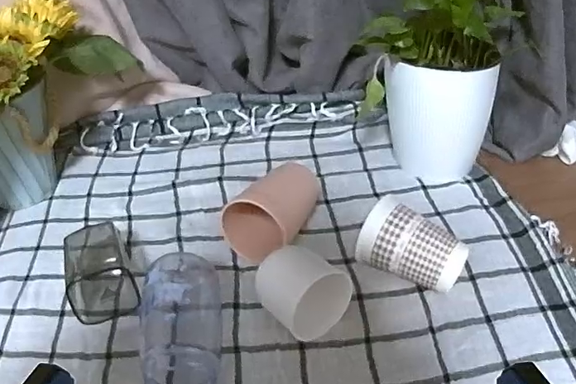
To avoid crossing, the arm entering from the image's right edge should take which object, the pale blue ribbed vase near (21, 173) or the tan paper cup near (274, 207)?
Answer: the tan paper cup
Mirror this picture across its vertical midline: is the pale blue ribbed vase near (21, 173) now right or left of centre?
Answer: right
